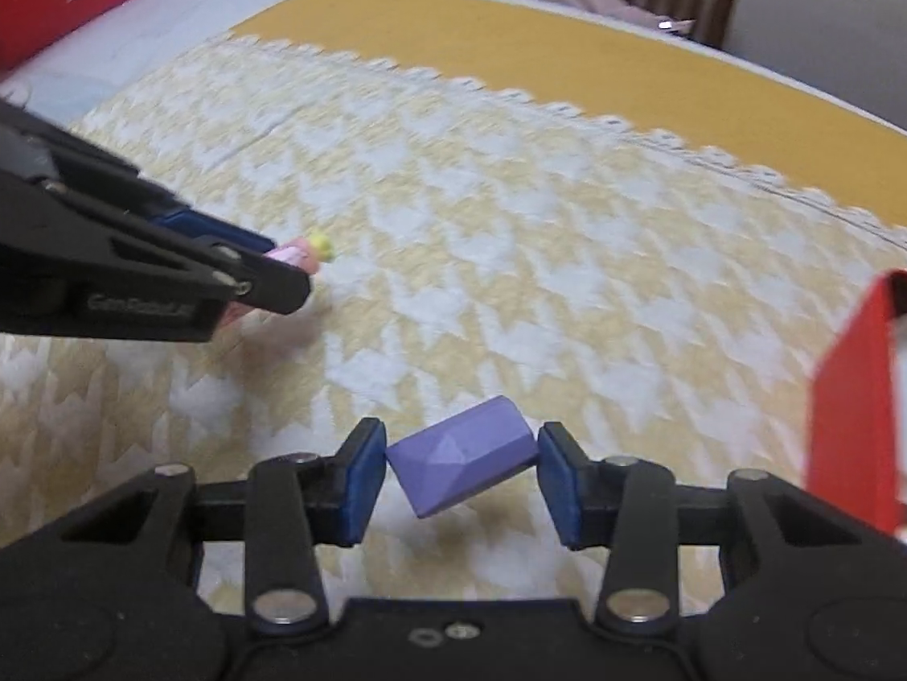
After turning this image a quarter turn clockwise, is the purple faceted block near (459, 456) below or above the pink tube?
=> below
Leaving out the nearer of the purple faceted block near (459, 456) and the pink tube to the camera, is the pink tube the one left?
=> yes
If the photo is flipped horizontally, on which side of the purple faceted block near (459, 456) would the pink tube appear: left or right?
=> right
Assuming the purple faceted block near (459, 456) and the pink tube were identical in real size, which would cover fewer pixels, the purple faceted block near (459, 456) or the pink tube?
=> the pink tube
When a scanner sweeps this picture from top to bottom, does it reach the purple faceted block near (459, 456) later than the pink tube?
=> yes
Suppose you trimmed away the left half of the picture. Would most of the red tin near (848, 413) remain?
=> yes
